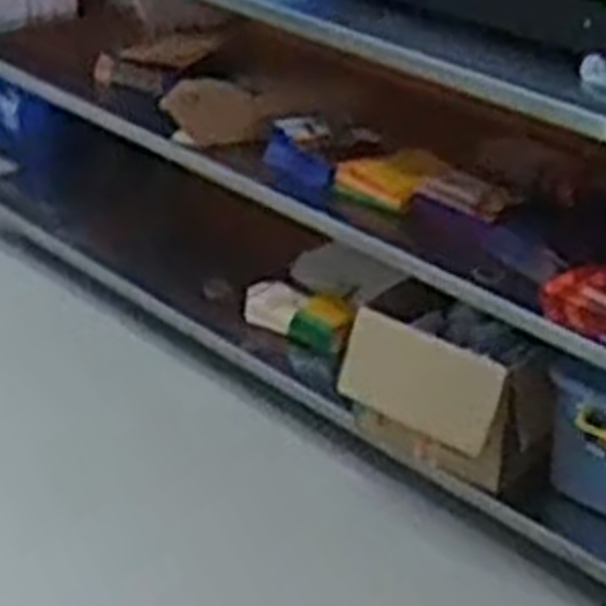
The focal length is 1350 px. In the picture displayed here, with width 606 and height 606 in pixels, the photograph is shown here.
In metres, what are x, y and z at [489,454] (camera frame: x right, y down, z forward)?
(0.311, 0.252, 2.258)

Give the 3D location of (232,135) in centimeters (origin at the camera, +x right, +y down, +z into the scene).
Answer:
(-12.6, -30.1, 242.6)

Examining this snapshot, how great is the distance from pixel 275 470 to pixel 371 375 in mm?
553

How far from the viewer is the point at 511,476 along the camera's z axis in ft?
7.401

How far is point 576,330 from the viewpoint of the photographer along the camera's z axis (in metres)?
2.001

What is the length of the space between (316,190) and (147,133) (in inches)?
16.78

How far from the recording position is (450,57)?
1.998 metres

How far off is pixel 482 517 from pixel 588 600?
23.3cm

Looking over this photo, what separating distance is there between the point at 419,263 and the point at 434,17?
1.341ft

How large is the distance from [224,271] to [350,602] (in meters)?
0.708

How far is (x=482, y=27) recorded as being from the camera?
195.2 centimetres

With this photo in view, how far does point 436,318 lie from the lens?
223.1 cm

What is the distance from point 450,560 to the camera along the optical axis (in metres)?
2.481

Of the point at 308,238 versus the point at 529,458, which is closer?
the point at 529,458

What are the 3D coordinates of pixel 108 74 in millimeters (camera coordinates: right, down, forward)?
(-376, -444, 2628)

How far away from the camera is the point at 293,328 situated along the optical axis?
2.586 m

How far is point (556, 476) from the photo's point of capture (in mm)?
2196

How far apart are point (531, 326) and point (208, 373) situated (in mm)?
955

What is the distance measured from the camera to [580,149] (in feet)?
6.860
